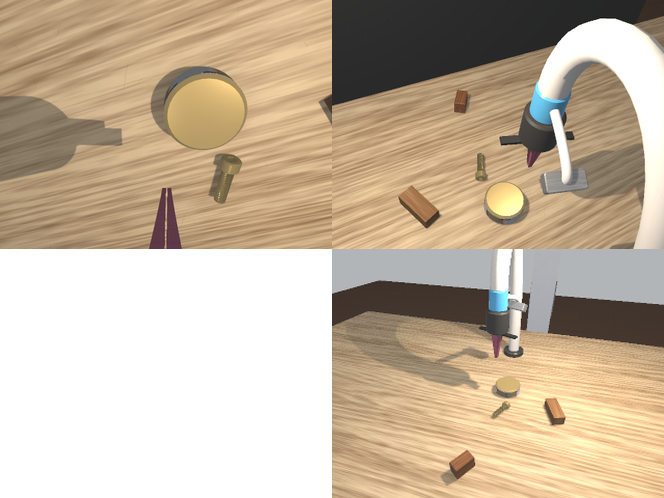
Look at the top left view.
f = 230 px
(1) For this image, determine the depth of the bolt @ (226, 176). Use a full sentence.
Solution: Seen from the camera, the bolt @ (226, 176) lies at a depth of 11.4 inches.
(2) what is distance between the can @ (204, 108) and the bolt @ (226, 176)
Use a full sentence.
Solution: The vector from the can @ (204, 108) to the bolt @ (226, 176) has a length of 4.1 inches.
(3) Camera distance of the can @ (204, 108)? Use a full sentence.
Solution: The can @ (204, 108) has a depth from the camera of 9.2 inches.
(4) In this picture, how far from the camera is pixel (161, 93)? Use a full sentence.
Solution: Pixel (161, 93) lies at roughly 10.4 inches from the camera.
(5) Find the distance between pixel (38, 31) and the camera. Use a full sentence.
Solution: In this image, the depth of pixel (38, 31) is roughly 9.3 inches.
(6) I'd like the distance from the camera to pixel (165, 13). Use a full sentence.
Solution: The depth at pixel (165, 13) is 9.0 inches.
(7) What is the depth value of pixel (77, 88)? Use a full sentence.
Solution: The distance between the lens and pixel (77, 88) is 10.3 inches.
